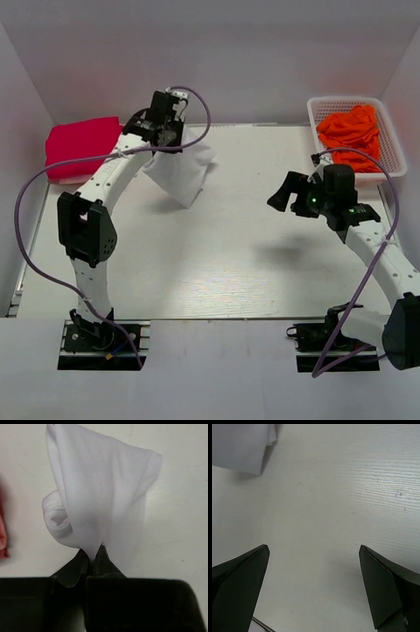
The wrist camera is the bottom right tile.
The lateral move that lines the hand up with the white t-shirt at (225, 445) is 174 millimetres to the left.
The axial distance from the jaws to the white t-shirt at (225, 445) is 240 millimetres.
